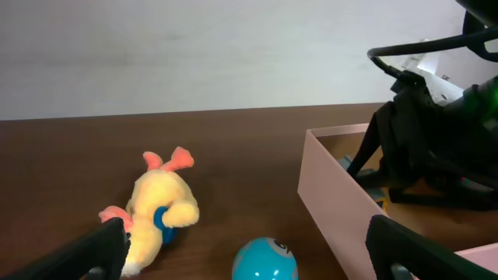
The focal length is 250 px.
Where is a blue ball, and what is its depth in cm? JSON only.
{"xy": [265, 260], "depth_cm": 20.7}
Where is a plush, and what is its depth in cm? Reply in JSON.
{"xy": [161, 210], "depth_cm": 26.5}
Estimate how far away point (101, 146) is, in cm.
47.2
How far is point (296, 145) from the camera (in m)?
0.486
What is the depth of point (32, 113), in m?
0.562
